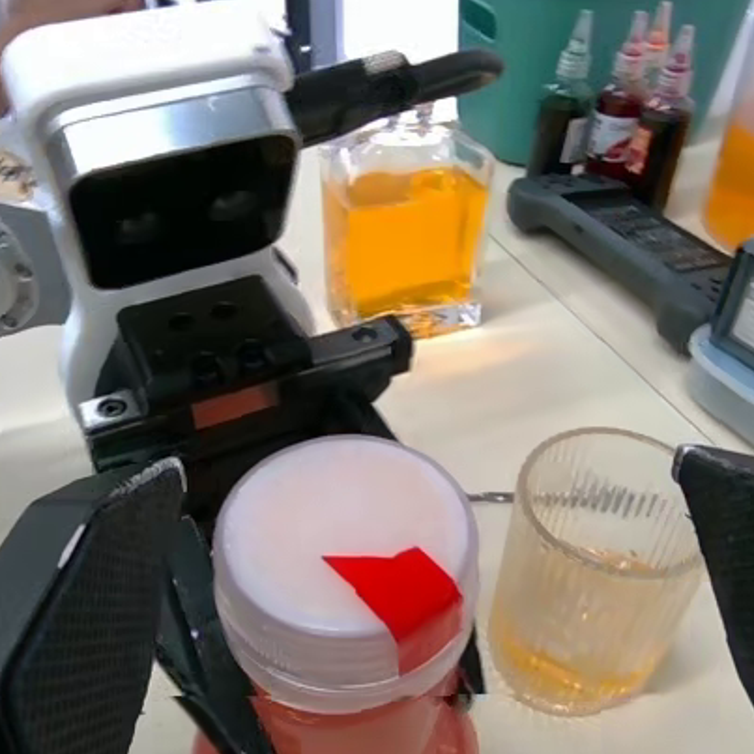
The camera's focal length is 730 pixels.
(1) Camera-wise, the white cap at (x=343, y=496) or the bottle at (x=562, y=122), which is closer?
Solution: The white cap
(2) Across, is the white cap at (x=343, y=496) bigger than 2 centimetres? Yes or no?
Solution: Yes
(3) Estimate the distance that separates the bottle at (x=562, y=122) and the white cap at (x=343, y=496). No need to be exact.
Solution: 54 centimetres
